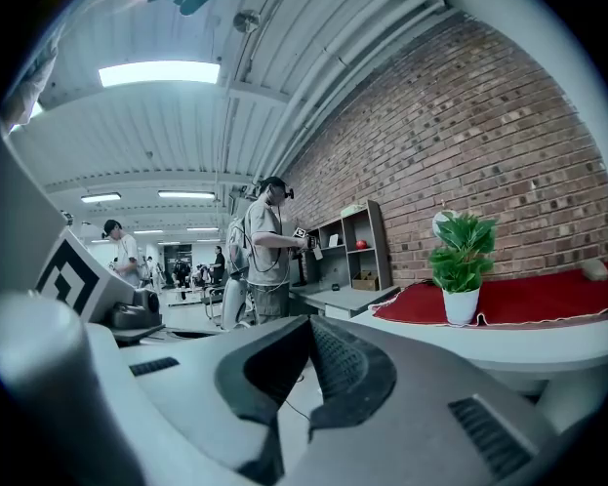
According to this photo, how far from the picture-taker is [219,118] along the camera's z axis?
4.921 ft

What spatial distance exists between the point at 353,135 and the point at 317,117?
2.102 ft

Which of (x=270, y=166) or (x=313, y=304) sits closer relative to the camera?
(x=313, y=304)

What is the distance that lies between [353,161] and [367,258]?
0.832 m

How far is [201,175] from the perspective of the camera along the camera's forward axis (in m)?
2.512

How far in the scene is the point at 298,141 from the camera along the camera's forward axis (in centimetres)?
176.4

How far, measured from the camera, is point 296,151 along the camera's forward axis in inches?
77.33

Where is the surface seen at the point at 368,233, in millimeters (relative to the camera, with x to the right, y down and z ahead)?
(487, -70, 1056)

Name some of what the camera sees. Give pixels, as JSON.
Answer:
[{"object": "red cloth", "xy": [527, 302]}]

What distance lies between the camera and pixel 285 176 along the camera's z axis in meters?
2.395

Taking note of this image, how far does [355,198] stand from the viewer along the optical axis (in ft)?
3.822

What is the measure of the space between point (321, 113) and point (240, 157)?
173.3 centimetres

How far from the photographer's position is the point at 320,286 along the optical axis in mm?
1253

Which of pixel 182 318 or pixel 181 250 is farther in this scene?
pixel 181 250

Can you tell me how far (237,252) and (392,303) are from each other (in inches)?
38.41

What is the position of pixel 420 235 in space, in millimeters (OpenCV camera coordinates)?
(694, -43, 742)

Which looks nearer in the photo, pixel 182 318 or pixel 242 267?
pixel 242 267

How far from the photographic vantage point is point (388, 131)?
823 millimetres
